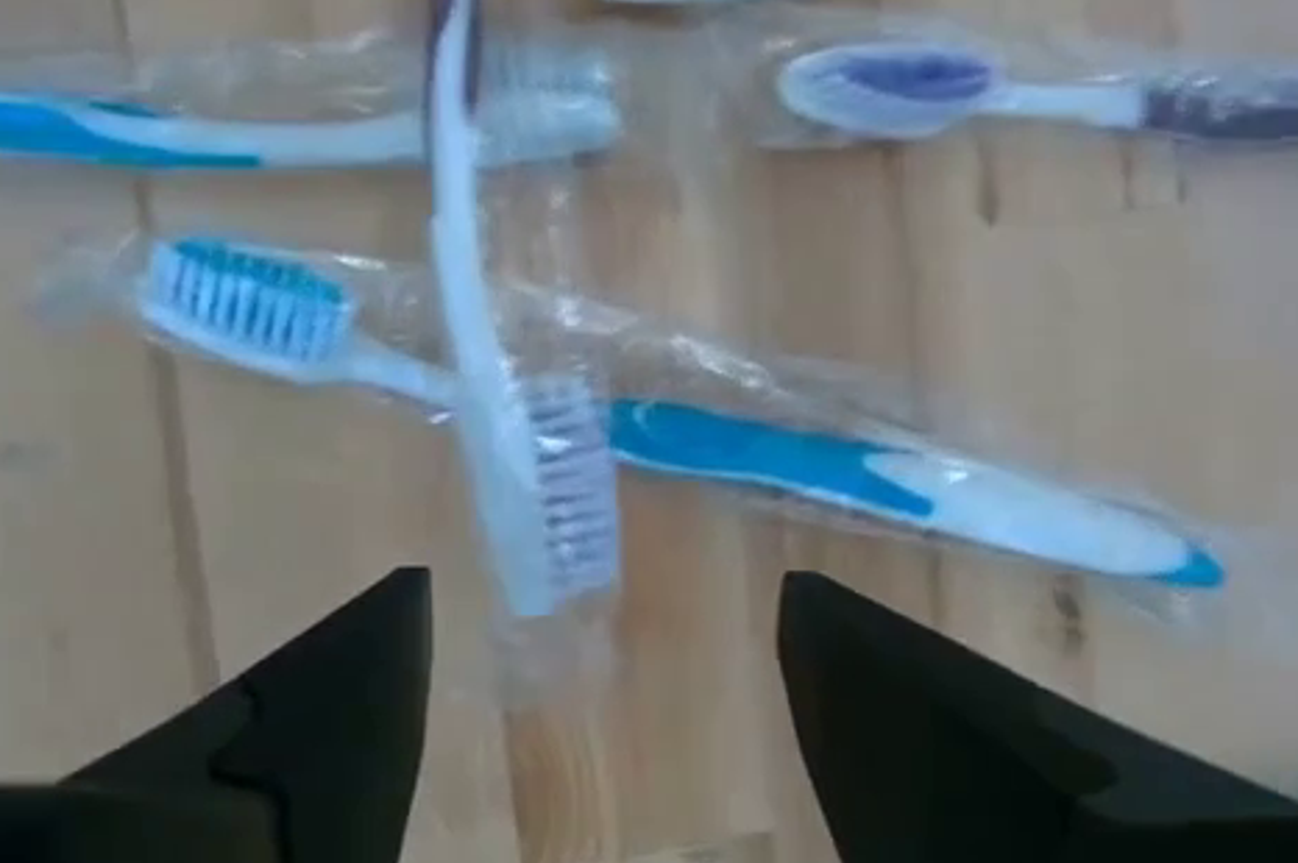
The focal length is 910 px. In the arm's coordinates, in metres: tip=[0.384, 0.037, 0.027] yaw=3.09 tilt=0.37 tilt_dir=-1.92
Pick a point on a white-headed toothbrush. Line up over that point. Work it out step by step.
White-headed toothbrush: at (519, 477)
Where the gripper would land: (563, 567)
Error right in the image ≈ -0.008 m
Error up in the image ≈ 0.015 m
Image right, in the arm's axes = (cos(yaw), sin(yaw)) = (cos(3.09), sin(3.09)) = (-0.999, 0.052)
Image up, in the arm's axes = (-sin(yaw), cos(yaw)) = (-0.052, -0.999)
Move = error right × image right + error up × image up = -0.008 × (-0.999, 0.052) + 0.015 × (-0.052, -0.999) = (0.007, -0.015) m
New position = tip + move = (0.384, 0.037) + (0.007, -0.015) = (0.391, 0.022) m
Length of the move = √(0.007² + (-0.015)²) = 0.017 m
Lined up already (within 0.02 m)? 0.017 < 0.02, so yes
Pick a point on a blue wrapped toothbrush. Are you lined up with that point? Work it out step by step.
Blue wrapped toothbrush: at (747, 449)
Where the gripper would land: (563, 567)
Error right in the image ≈ 0.029 m
Error up in the image ≈ 0.019 m
Image right, in the arm's axes = (cos(yaw), sin(yaw)) = (cos(3.09), sin(3.09)) = (-0.999, 0.052)
Image up, in the arm's axes = (-sin(yaw), cos(yaw)) = (-0.052, -0.999)
Move = error right × image right + error up × image up = 0.029 × (-0.999, 0.052) + 0.019 × (-0.052, -0.999) = (-0.030, -0.017) m
New position = tip + move = (0.384, 0.037) + (-0.030, -0.017) = (0.354, 0.020) m
Length of the move = √((-0.030)² + (-0.017)²) = 0.034 m
Lined up (within 0.02 m)? 0.034 ≥ 0.02, so no
